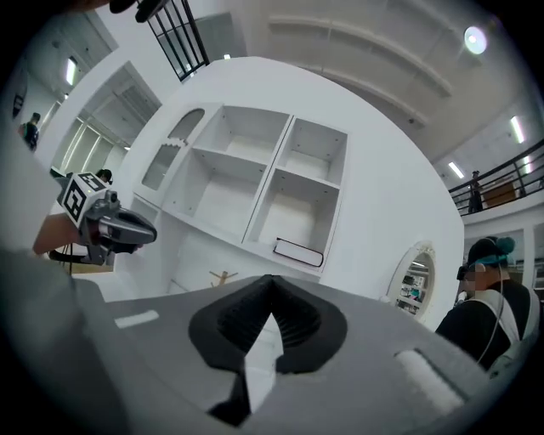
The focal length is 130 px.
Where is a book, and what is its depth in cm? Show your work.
Location: (297, 251)
Edge pixels: (274, 244), (322, 261)
Apparent size = √((322 - 274)² + (261 - 244)²) = 51 px
True size ≈ 16.4 cm
Depth = focal length × true size / apparent size = 130 × 16.4 / 51 = 41.8 cm
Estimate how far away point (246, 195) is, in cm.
69.9
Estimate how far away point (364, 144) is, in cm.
73.6
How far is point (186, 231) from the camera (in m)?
0.671
